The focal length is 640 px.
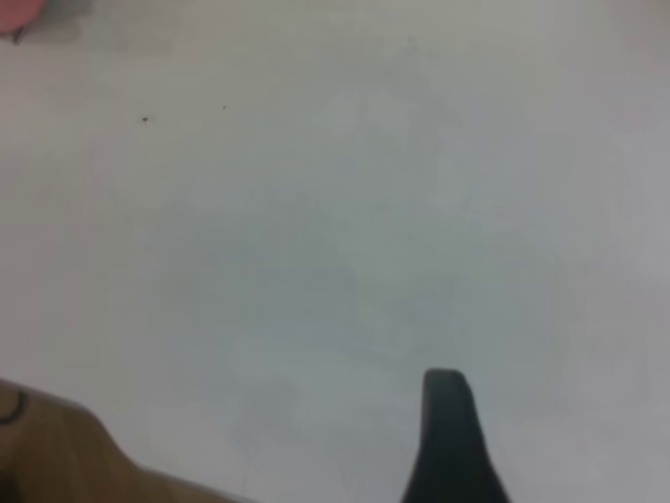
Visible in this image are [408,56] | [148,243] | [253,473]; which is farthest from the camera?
[408,56]

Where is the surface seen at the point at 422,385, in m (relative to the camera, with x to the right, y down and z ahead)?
(0.064, 0.089, 0.440)

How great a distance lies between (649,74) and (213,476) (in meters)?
0.52

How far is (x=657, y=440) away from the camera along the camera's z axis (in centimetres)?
42.6

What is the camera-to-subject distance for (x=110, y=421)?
0.42 metres

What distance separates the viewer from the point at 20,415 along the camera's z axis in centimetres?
41.8

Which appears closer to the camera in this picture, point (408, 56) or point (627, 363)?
point (627, 363)

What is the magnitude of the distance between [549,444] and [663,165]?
27.3cm

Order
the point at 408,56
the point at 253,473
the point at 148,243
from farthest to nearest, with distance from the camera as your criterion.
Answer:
the point at 408,56 > the point at 148,243 > the point at 253,473

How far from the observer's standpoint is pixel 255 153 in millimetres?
540

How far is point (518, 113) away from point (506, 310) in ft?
0.65

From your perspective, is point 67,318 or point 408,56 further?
point 408,56

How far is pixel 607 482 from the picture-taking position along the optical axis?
0.41 metres

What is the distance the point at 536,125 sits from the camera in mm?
564

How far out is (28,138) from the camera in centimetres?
53.7

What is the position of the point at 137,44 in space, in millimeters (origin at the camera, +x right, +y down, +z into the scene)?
(-179, -198, 599)

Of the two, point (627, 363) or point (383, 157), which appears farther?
point (383, 157)

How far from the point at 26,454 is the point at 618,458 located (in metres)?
0.38

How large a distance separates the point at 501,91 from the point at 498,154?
0.07m

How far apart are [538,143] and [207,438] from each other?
36.5cm

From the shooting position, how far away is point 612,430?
429 millimetres

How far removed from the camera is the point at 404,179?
0.53 m

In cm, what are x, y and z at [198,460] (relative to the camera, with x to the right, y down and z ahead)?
(-8.3, 13.0, 40.8)
